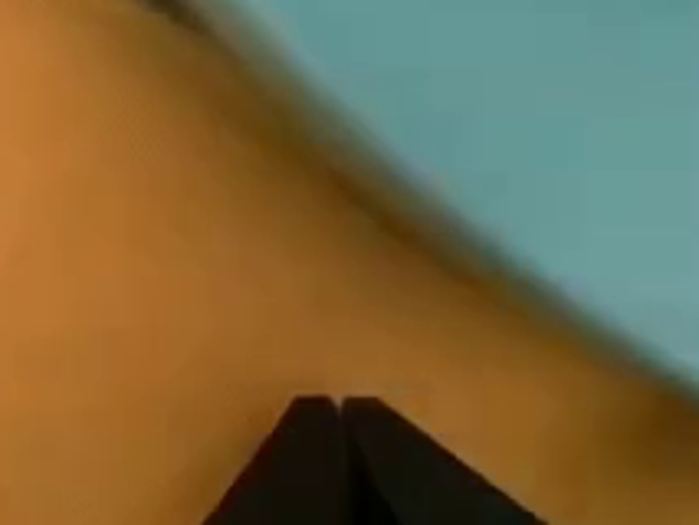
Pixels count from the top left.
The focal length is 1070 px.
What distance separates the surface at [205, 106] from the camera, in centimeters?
10.9 centimeters
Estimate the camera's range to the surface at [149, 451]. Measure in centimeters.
10.3 centimeters
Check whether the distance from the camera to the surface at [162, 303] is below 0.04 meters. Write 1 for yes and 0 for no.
0
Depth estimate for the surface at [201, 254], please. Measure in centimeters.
10.7 centimeters
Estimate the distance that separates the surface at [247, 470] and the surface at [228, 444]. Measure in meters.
0.019 meters
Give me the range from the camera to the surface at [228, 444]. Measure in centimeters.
10.6 centimeters
